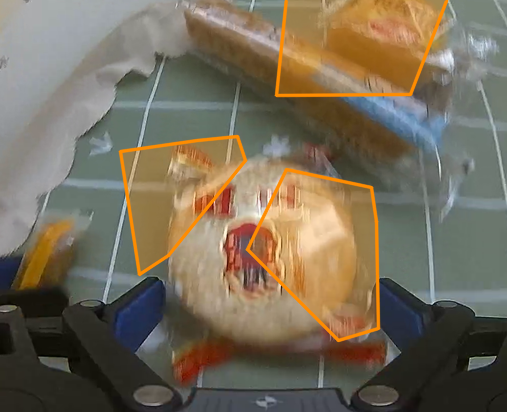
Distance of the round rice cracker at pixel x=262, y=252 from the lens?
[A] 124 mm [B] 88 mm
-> A
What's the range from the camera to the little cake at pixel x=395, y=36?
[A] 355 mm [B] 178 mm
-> B
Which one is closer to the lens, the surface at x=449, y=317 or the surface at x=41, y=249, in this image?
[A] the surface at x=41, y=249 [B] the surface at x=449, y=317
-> B
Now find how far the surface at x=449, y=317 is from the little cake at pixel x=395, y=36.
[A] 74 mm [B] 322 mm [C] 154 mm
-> C
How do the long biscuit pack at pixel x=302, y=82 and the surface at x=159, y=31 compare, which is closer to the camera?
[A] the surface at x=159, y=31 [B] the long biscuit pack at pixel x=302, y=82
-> B
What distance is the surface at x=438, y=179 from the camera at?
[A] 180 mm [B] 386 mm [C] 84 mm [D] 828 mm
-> A
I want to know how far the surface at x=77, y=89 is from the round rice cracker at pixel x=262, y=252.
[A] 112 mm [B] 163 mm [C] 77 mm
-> B
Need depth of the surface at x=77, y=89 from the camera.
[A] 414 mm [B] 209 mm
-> B
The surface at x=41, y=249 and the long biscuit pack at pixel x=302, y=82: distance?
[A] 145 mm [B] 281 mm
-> A
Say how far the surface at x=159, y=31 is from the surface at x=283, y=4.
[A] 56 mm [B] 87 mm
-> B
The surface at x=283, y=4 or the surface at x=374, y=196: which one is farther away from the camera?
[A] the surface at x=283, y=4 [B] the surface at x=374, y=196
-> A
